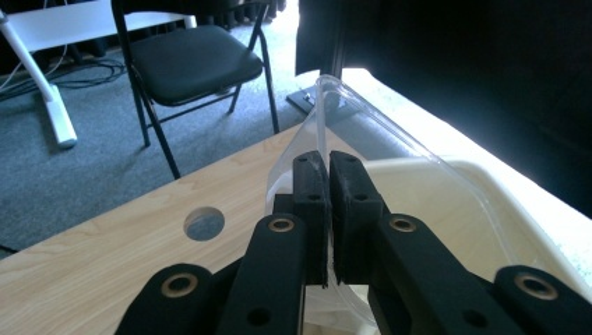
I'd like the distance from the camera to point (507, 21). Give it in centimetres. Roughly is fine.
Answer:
around 90 centimetres
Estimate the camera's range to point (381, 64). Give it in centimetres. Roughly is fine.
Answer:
around 134 centimetres
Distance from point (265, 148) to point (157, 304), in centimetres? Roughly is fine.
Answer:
around 42 centimetres
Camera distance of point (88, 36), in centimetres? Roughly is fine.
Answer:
around 144 centimetres
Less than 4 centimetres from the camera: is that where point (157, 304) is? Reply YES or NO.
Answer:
NO
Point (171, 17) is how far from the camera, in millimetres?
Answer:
around 1559 millimetres
